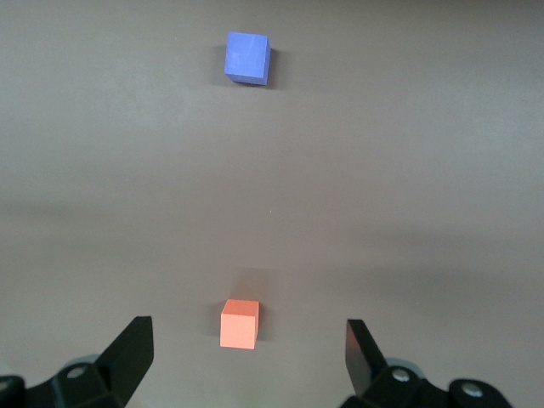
Prompt: If you measured from the camera, would point x=82, y=317 or point x=212, y=53 be closer?
Response: Point x=212, y=53.

Prompt: What distance separates point x=530, y=125 from the camera? A rough figure will do.
Response: ~538 mm.

Prompt: Tell me the distance from the viewpoint to point x=467, y=39. A rough figure will do.
Response: ~520 mm.

Prompt: Would you say point x=396, y=186 lies more than 300 mm from where the camera is?
Response: Yes.

Prompt: Find out if point x=303, y=222 is farther than 380 mm from the camera
Response: Yes.

Prompt: What distance separates point x=355, y=118 from the camera? A rough figure will do.
Response: ~552 mm.

Prompt: Based on this photo, what's the distance between point x=82, y=317 and point x=530, y=125? A rough figure will do.
Response: ~889 mm.

